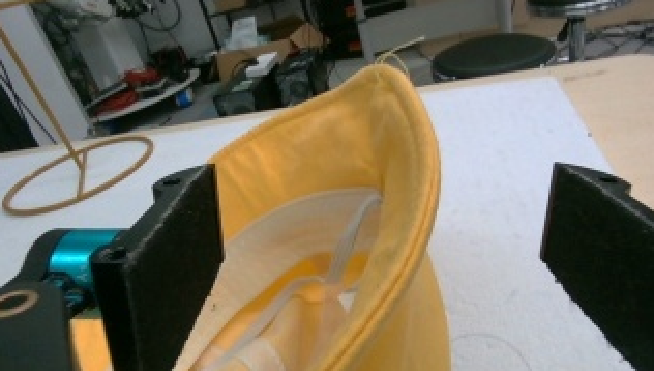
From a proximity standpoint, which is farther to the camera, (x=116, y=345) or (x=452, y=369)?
(x=452, y=369)

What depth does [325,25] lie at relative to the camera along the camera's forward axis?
114.81 inches

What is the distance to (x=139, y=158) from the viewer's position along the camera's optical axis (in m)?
0.500

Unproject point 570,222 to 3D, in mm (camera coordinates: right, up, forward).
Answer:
(50, -8, 91)

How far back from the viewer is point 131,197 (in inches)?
16.41

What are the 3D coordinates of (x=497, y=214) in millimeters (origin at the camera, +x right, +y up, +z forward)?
(103, -17, 270)

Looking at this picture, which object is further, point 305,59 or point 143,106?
point 143,106

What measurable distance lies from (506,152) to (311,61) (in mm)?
1652

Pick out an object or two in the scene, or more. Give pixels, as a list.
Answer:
- hat (352, 237)

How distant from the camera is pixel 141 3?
2.878m

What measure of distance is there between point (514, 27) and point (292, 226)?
2530 millimetres

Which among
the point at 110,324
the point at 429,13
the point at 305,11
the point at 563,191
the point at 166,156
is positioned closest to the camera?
the point at 110,324

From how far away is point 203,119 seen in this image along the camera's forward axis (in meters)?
2.702

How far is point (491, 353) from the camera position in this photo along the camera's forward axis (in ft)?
0.634

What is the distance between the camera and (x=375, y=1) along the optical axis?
2505 millimetres

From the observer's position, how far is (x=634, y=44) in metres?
2.104

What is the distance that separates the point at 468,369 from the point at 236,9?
3327 millimetres
